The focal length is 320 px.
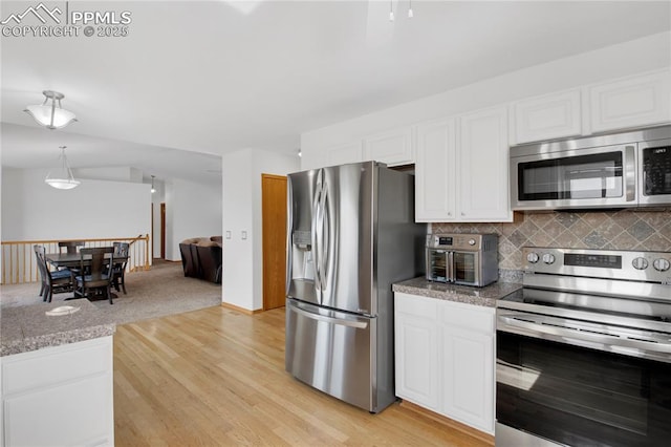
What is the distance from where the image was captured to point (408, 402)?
96.3 inches

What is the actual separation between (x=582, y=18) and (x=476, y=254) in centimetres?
148

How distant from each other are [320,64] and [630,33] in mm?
1900

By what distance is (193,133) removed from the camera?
13.3 feet

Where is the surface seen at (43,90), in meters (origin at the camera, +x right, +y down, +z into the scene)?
(-2.45, -1.11, 2.68)

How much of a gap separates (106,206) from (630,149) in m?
10.5

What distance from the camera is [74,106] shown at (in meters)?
3.06

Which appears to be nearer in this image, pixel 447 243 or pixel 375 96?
pixel 447 243

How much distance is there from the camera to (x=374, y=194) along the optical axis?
2336 millimetres

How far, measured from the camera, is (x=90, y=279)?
5.32 m

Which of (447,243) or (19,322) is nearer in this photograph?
(19,322)

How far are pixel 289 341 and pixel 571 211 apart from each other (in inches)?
94.6

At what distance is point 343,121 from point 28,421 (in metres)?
3.17

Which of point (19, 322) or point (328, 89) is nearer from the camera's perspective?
point (19, 322)

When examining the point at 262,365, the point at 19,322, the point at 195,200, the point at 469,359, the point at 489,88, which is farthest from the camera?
the point at 195,200

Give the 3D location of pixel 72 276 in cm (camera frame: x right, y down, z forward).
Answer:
(-444, 89, 541)

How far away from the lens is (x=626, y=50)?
2.00 m

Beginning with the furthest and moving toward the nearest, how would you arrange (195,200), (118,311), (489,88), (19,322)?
1. (195,200)
2. (118,311)
3. (489,88)
4. (19,322)

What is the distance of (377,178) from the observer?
2355 mm

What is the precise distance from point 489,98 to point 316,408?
8.97ft

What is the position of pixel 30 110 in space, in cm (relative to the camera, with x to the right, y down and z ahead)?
(-240, -89, 252)

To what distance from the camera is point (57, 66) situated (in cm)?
229

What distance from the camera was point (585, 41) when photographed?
6.49ft
